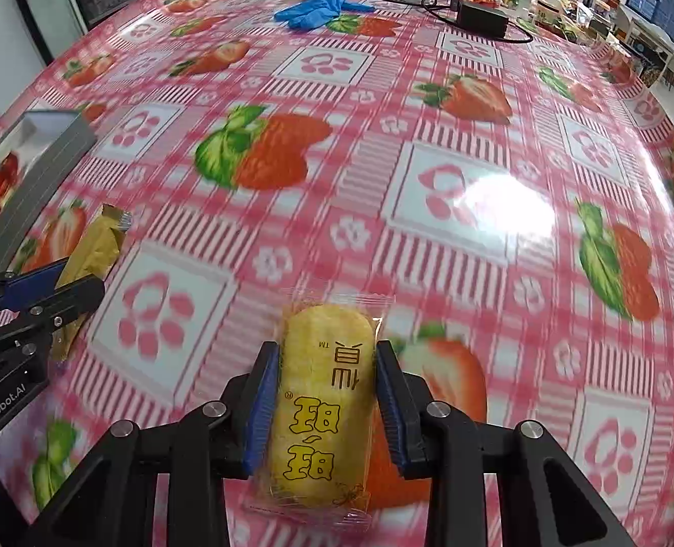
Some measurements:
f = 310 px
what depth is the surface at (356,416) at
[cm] around 9.9 cm
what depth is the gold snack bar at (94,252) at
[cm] around 13.5 cm
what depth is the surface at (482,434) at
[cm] around 7.0 cm
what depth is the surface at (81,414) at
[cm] around 11.0 cm
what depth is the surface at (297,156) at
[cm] around 17.7 cm
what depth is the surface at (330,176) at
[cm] around 16.9 cm
